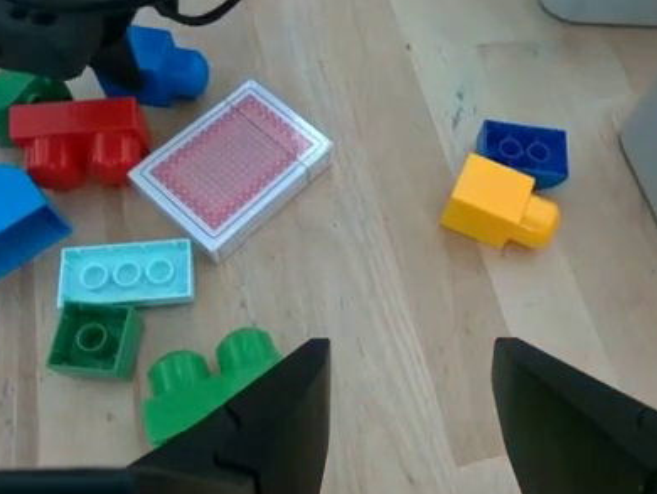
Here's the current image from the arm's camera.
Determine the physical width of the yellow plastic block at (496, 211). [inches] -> 2.2 inches.
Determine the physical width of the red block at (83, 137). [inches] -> 1.7 inches.
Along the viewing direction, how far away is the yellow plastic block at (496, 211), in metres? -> 0.277 metres.
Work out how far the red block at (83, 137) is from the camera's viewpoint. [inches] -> 11.2 inches.
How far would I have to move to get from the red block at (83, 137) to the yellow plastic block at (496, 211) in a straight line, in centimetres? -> 21.8 centimetres.
